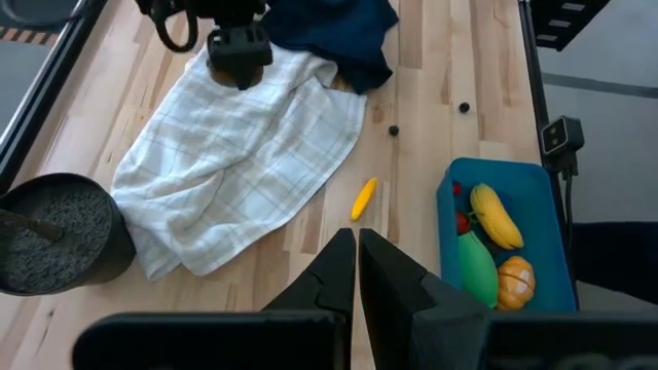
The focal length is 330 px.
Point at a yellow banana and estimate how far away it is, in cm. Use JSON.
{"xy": [497, 222], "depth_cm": 42.0}
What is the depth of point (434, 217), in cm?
45.4
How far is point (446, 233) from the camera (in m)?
0.411
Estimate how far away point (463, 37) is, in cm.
58.4
